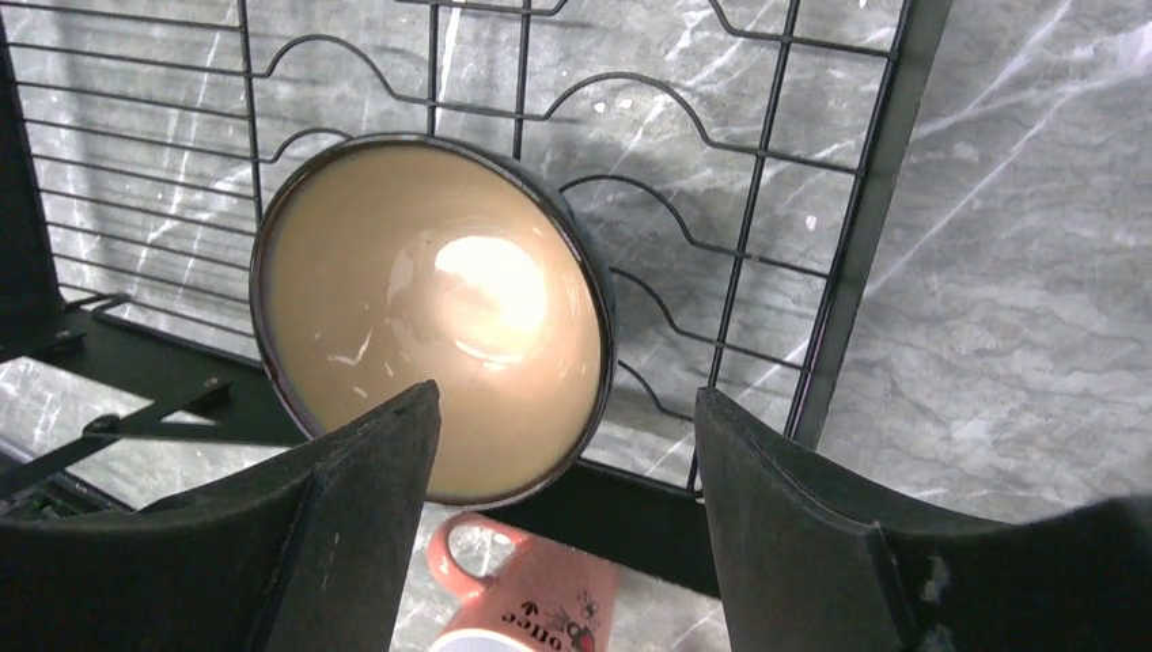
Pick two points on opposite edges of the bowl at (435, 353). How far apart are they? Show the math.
Real size ≈ 12.1 cm
Edge pixels: (265, 217), (605, 405)
Size in pixels = √((605 - 265)² + (405 - 217)²) = 389 px
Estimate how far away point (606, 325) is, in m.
0.168
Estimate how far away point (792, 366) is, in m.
0.242
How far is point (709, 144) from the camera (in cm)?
22.3
